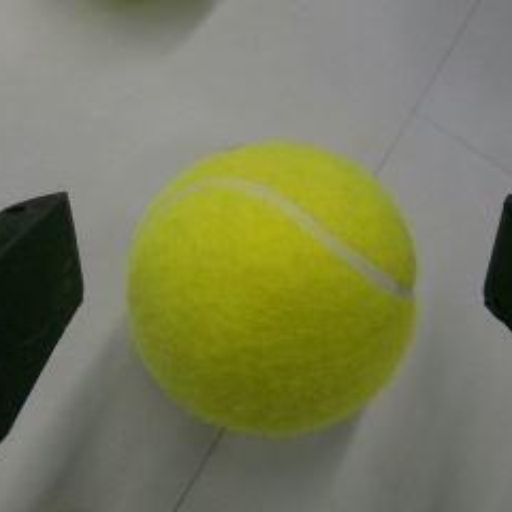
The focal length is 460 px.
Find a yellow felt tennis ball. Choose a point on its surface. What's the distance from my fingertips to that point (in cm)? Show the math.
Where the fingertips would meet: pixel (274, 235), depth ~ 10.8 cm
Yellow felt tennis ball: pixel (272, 261), depth ~ 7.8 cm
Ahead = object depth - fingertip depth = 7.8 - 10.8 = -3.0 cm
Right of the fingertips ~ -0.2 cm
Down from the fingertips ~ 0.6 cm
Distance = sqrt(ahead**2 + right**2 + down**2) = sqrt((-3.0)**2 + (-0.2)**2 + 0.6**2) = 3.1 cm
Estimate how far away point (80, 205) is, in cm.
14.2
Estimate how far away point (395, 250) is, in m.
0.09
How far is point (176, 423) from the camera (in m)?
0.12
